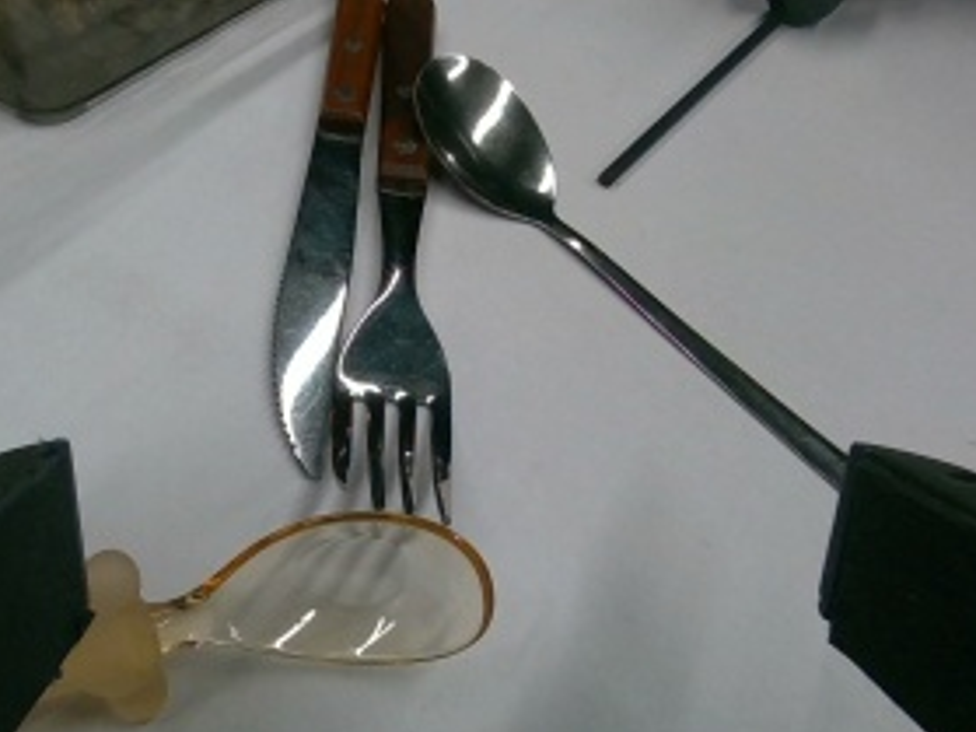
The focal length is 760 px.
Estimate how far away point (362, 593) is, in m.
0.12
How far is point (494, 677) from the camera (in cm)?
12.6
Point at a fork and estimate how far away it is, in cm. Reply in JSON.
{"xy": [393, 358], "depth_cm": 16.1}
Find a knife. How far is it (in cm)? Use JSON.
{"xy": [320, 253], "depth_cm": 17.7}
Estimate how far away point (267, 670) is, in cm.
12.3
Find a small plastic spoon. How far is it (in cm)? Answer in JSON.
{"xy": [362, 586], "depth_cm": 12.6}
